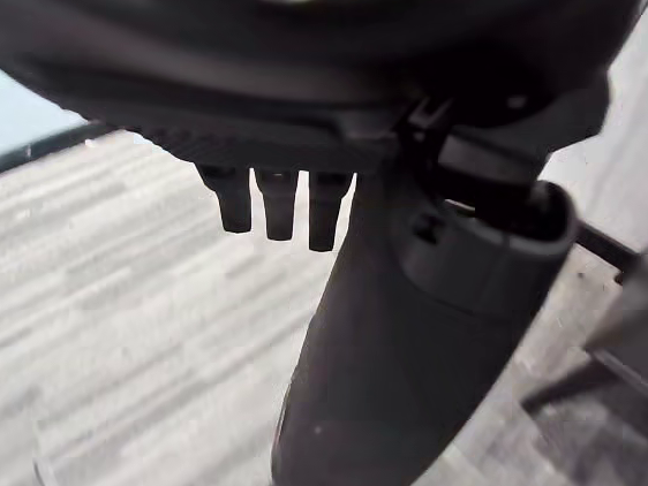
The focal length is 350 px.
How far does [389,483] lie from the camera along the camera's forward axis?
11.8cm

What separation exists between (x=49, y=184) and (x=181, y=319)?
571 millimetres

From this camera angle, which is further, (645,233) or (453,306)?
(645,233)

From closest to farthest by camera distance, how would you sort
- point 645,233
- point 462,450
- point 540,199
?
1. point 540,199
2. point 462,450
3. point 645,233

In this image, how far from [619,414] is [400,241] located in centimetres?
74.5

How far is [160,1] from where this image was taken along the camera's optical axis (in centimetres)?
4.3

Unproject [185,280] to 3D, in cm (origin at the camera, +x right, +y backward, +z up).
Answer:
(-28.5, -70.9, -7.9)

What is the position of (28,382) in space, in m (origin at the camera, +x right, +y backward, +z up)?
(-0.492, -0.561, -0.233)

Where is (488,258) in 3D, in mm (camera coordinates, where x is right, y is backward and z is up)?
(32, -67, -3)

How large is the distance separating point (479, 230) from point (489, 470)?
1.959 feet

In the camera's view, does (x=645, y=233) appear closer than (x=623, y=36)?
No

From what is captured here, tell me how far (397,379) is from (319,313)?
0.031m

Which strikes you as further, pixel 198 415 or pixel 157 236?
pixel 157 236

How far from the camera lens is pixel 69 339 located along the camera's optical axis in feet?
2.023

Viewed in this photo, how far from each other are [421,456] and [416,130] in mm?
104

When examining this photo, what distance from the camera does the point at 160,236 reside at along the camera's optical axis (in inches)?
30.96

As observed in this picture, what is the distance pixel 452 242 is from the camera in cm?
6.8

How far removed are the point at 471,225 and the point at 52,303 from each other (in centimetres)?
82.3

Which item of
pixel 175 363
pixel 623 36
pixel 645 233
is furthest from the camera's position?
pixel 645 233

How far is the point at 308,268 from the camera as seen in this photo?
0.736 metres

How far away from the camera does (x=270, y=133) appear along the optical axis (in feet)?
0.207

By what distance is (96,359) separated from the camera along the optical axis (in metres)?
0.592

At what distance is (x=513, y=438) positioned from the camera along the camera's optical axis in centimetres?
52.8
